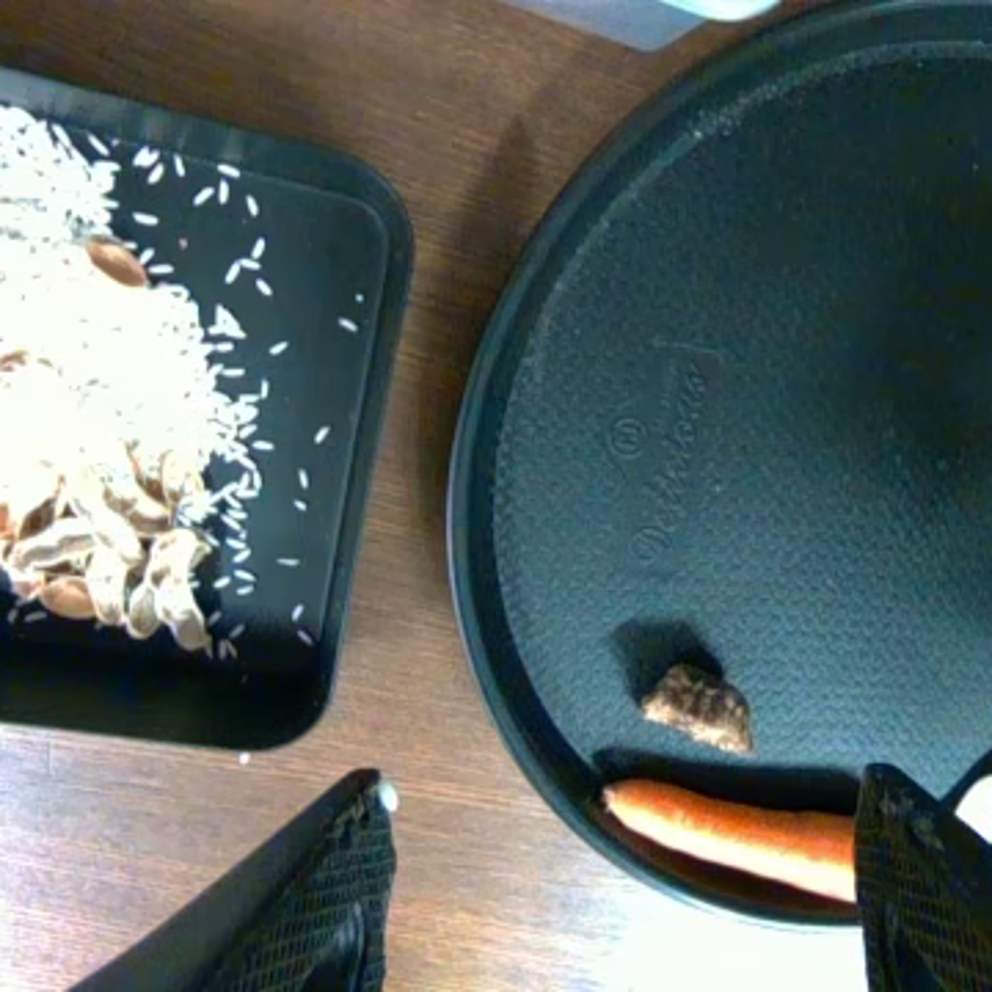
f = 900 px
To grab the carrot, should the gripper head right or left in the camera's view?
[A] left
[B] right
[B]
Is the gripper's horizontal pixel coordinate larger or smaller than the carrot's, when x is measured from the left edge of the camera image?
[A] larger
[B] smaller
[B]
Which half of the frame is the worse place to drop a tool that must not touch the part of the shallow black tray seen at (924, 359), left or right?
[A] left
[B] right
[B]
